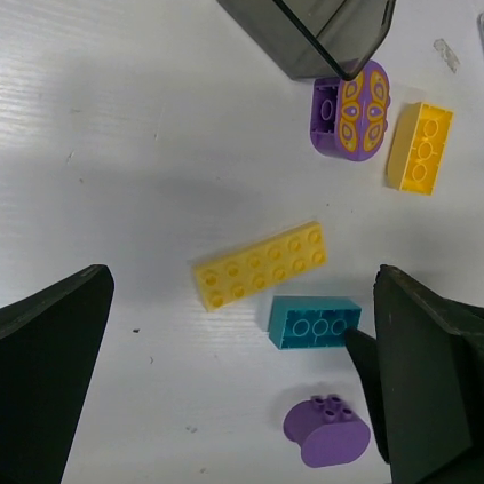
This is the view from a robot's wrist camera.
The teal rectangular brick at (303, 323) is, relative to the gripper in this image, on the right.
Seen from the camera, the offset of the yellow lego at (242, 274) from the teal rectangular brick at (303, 323) is 44 millimetres to the left, 37 millimetres up and 19 millimetres back.
